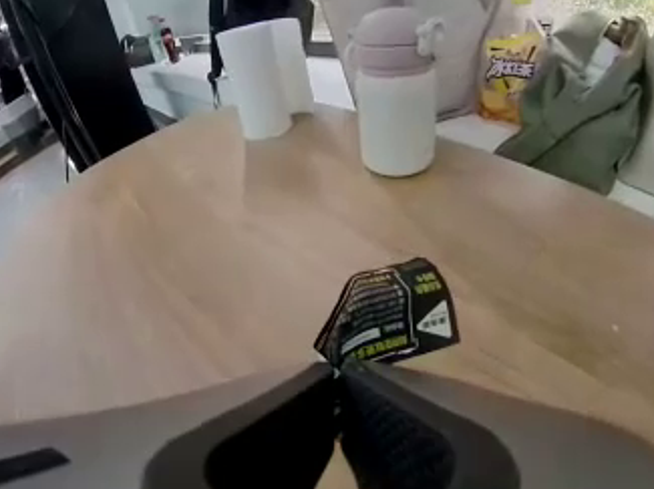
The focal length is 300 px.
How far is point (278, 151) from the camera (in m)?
0.34
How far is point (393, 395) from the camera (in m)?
0.08
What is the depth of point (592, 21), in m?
0.34
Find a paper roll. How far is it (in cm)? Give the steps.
Location: (264, 79)
Endpoints: (255, 22), (283, 132)
Apparent span = √((283 − 255)² + (132 − 22)²) = 114 px
Actual span ≈ 13.1 cm
Distance from the camera = focal length × actual span / apparent span = 300 × 13.1 / 114 = 34.5 cm
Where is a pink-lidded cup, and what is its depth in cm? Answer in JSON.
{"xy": [391, 107], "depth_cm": 22.7}
